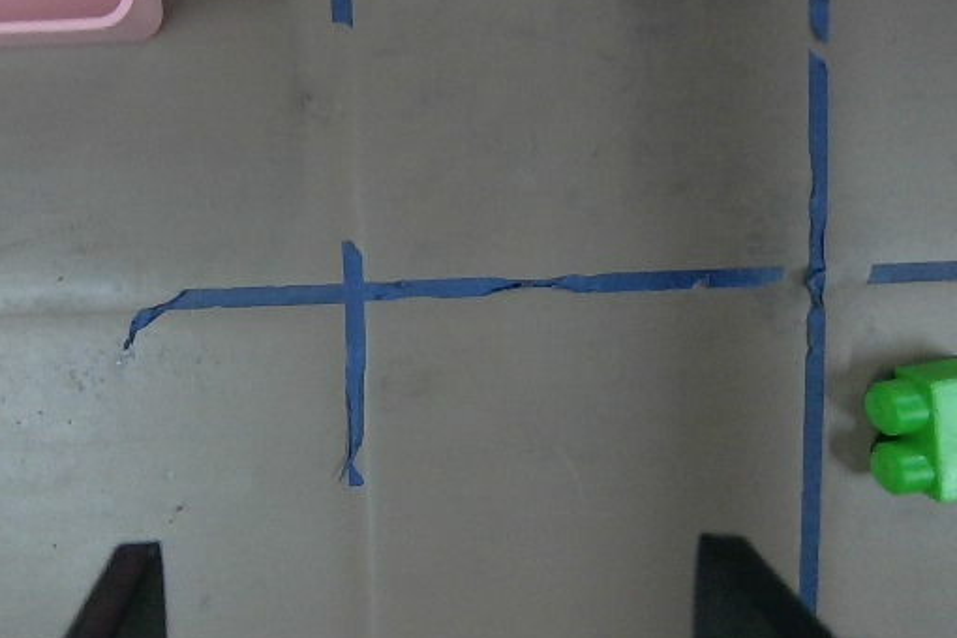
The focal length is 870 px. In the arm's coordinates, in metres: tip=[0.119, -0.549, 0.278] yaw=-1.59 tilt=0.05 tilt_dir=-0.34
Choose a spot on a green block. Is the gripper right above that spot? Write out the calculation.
Green block: pixel (909, 408)
Spot straight below the gripper: (377, 332)
Gap right in the picture ≈ 0.262 m
Gap up in the picture ≈ -0.038 m
Picture right, in the arm's axes = (cos(yaw), sin(yaw)) = (cos(-1.59), sin(-1.59)) = (-0.019, -1.000)
Picture up, in the arm's axes = (-sin(yaw), cos(yaw)) = (1.000, -0.019)
Move = gap right × picture right + gap up × picture up = 0.262 × (-0.019, -1.000) + (-0.038) × (1.000, -0.019) = (-0.043, -0.261) m
New position = tip + move = (0.119, -0.549) + (-0.043, -0.261) = (0.076, -0.810) m
Distance to move = √((-0.043)² + (-0.261)²) = 0.265 m
Lined up (within 0.02 m)? 0.265 ≥ 0.02, so no
